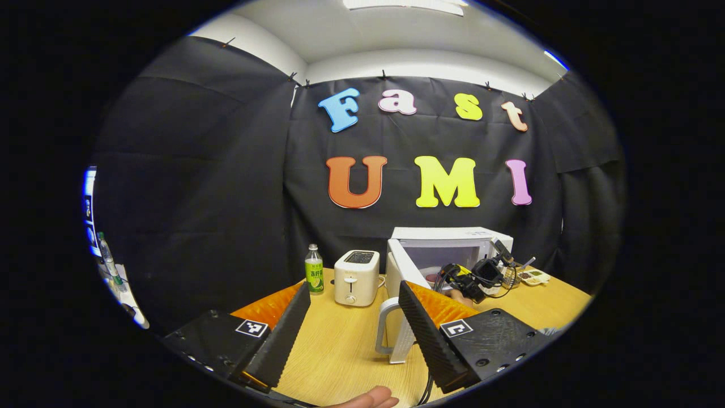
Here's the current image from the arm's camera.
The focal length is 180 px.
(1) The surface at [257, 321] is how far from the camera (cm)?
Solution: Somewhere near 7.5 cm.
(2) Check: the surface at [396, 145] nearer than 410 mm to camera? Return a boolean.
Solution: false
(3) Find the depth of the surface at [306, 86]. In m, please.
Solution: 0.941 m, roughly.
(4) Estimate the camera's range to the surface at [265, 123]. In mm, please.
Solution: Estimated at 766 mm.
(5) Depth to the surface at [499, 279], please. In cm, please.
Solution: That's 28.5 cm.
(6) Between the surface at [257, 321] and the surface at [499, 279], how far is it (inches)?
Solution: About 17.5 in.
